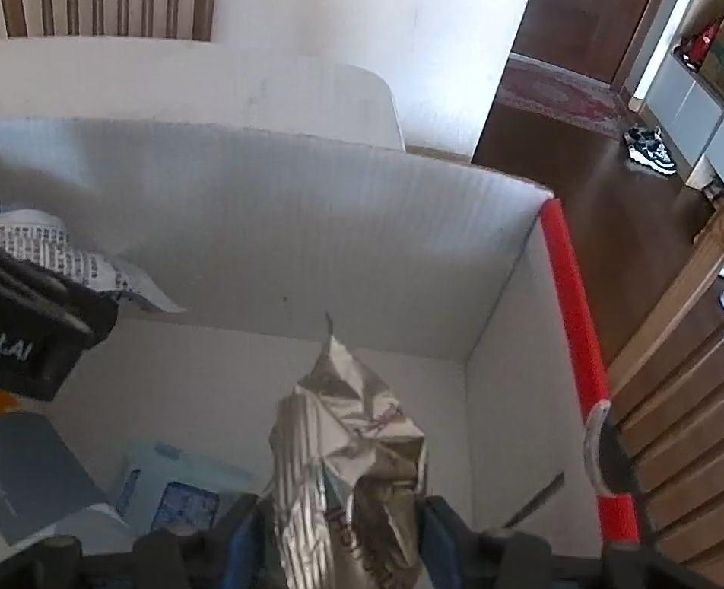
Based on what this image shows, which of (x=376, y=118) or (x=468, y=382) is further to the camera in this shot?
(x=376, y=118)

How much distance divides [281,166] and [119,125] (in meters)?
0.063

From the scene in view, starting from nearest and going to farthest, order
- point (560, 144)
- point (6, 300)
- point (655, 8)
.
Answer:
point (6, 300)
point (560, 144)
point (655, 8)

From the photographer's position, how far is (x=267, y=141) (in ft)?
0.645

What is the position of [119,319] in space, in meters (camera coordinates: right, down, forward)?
(-0.118, 0.010, 0.258)

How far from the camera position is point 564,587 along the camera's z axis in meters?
0.082

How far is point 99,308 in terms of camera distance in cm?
16.3

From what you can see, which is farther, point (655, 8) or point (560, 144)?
point (655, 8)

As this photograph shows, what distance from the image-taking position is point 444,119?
4.136 ft

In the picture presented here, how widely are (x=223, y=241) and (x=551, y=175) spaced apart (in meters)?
1.924

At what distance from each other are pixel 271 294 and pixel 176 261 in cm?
4.5

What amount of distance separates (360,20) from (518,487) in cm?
111.0

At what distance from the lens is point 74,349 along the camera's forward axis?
111 millimetres

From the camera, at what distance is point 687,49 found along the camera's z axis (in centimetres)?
217.3

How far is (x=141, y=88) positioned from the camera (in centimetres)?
41.9

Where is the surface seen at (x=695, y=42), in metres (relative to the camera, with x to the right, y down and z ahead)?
(1.524, -1.218, 2.102)

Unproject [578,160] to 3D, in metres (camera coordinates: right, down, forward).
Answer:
(0.849, -0.550, 2.088)

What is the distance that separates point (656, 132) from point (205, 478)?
8.486 ft

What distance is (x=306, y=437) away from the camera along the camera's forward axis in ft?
0.406

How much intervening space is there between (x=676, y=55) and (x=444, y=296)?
2.764 metres

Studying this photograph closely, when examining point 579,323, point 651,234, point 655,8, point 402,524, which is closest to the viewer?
point 402,524

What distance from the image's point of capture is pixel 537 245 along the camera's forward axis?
205mm

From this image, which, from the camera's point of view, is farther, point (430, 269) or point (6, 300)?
point (430, 269)
